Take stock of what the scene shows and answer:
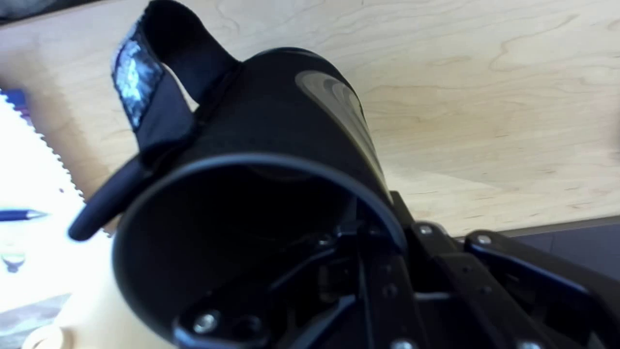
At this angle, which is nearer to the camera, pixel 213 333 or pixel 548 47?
pixel 213 333

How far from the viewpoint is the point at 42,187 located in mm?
360

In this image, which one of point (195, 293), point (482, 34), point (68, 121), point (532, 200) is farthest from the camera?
point (532, 200)

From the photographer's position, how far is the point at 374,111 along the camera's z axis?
0.333m

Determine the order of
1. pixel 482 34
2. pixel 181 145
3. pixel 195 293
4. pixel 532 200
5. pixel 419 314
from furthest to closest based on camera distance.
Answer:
pixel 532 200, pixel 482 34, pixel 195 293, pixel 181 145, pixel 419 314

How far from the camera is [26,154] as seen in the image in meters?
0.342

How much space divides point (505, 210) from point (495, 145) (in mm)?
88

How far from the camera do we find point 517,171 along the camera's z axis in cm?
36.7

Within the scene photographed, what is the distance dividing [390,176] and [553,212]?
192mm

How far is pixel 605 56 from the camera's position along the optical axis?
0.987ft

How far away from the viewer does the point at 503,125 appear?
33.8 centimetres

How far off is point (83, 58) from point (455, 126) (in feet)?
1.119

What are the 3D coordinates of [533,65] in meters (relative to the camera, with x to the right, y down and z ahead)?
(0.190, -0.095, 0.307)

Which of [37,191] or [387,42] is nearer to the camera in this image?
[387,42]

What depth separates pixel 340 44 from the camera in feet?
0.986

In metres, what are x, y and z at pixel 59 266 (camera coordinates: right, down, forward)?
(-0.288, 0.103, 0.405)

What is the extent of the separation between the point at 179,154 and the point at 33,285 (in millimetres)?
441

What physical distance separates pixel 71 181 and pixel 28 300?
0.185m

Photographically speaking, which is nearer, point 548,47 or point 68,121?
point 548,47

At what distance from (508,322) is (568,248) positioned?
1.398 ft

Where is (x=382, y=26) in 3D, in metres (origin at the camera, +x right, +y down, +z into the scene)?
(0.057, -0.122, 0.291)

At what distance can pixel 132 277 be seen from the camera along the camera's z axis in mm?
125

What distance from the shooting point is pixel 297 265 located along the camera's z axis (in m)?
0.106
